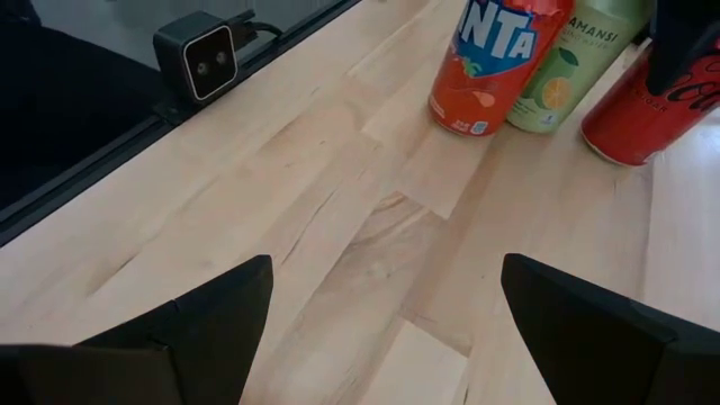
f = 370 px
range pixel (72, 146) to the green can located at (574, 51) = 37 cm.
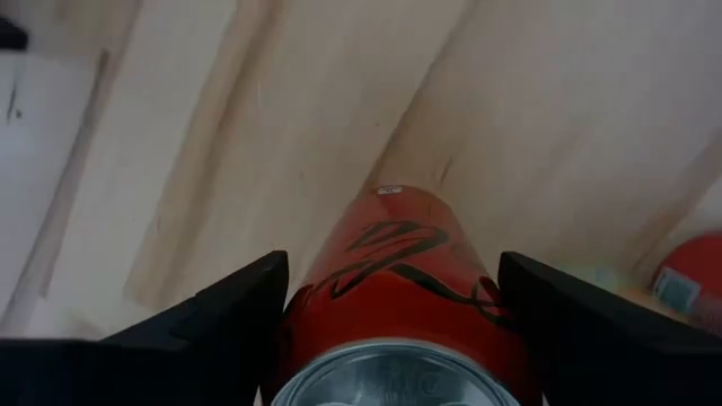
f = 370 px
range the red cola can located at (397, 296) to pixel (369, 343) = 1 cm.
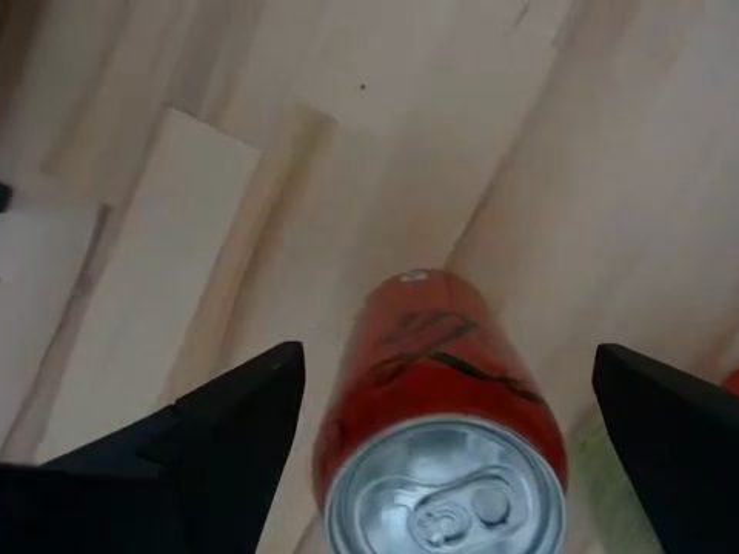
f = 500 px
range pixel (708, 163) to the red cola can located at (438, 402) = 18 cm.
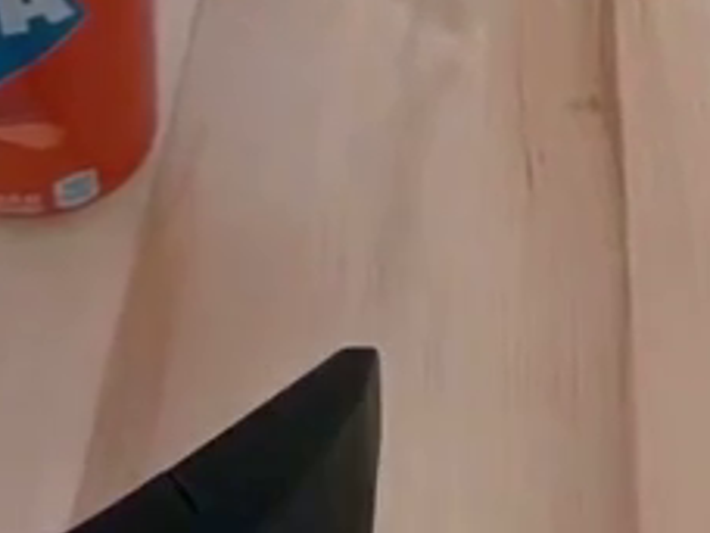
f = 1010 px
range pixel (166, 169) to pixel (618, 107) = 15 cm.
